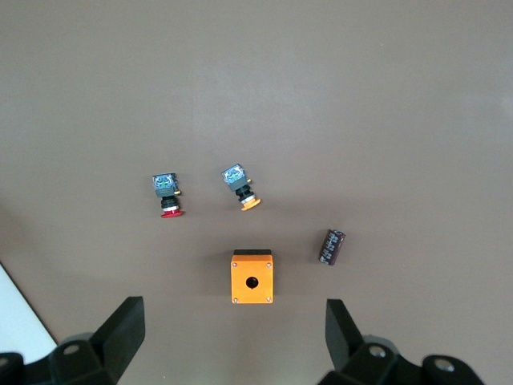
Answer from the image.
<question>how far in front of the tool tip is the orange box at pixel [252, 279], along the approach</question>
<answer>Approximately 39.0 cm</answer>
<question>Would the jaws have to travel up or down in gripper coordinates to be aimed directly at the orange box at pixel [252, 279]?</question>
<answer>Down</answer>
